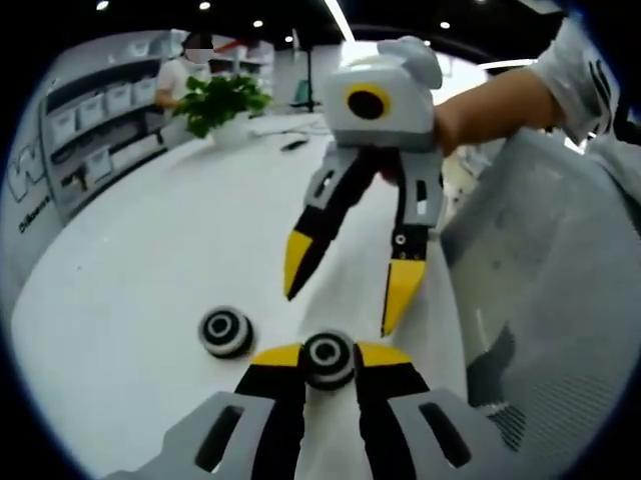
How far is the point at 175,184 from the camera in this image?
0.422m

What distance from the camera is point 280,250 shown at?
0.751 feet

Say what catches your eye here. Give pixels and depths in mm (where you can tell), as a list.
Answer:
- metal wheel (328, 358): 124 mm
- shelving (101, 131)

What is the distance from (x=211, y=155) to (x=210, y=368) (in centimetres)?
70.1

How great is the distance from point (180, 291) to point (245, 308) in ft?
0.269

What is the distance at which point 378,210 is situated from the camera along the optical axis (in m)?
0.295

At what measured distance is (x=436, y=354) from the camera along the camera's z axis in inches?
5.32

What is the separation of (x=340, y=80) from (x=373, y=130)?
41mm

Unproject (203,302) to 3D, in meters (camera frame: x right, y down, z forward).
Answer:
(-0.117, 0.054, 0.173)

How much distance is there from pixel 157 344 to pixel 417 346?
0.732ft

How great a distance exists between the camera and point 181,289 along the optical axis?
0.182 m

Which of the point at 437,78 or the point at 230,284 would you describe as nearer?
the point at 437,78

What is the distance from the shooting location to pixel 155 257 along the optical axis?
0.218m

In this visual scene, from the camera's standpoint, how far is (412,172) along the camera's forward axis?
129 millimetres

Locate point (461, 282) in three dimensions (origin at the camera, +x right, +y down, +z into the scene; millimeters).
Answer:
(167, 45, 225)

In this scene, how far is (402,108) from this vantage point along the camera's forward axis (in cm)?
10.2

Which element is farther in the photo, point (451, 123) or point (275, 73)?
point (275, 73)

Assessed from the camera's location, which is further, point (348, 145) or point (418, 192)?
point (348, 145)
